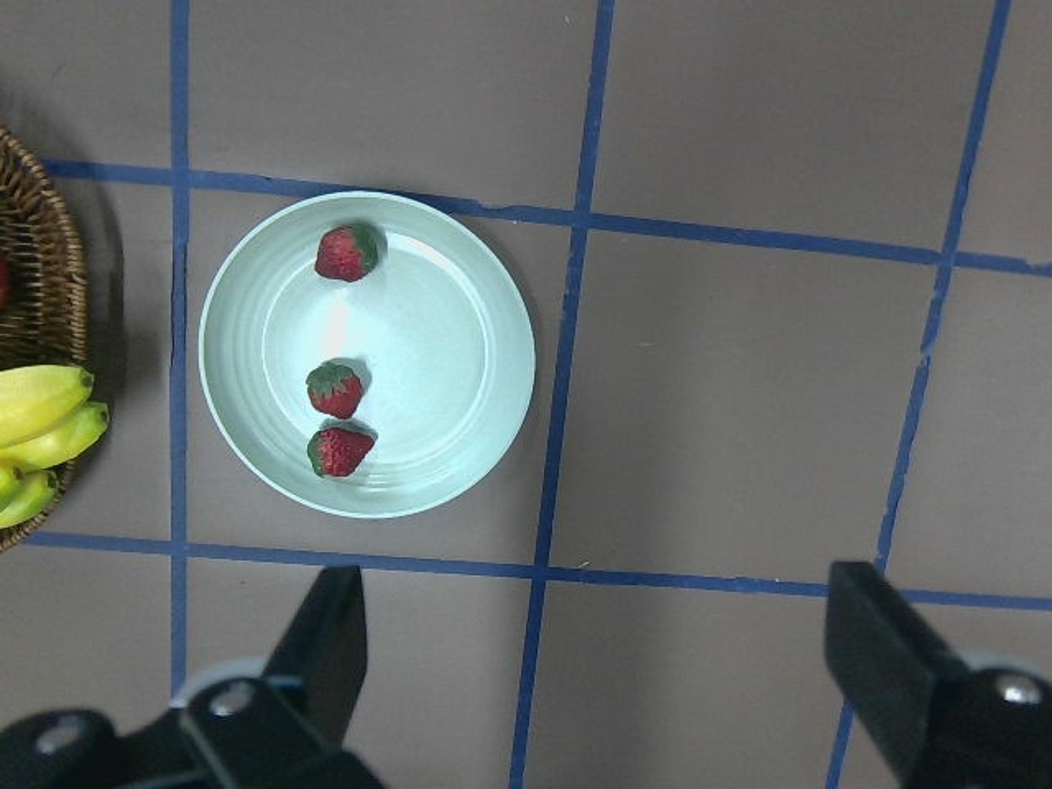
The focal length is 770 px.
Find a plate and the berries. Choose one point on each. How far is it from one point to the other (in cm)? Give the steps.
Plate: pixel (446, 354), depth: about 47.6 cm
Berries: pixel (336, 388), depth: about 45.8 cm
Offset in the image plane: about 6.7 cm
Depth offset = 47.6 - 45.8 = 1.8 cm
Straight-line distance = sqrt(offset in the image plane^2 + depth offset^2) = sqrt(6.7^2 + 1.8^2) = 6.9 cm
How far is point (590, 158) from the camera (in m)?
0.463
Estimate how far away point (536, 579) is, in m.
0.525
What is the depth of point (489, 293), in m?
0.463
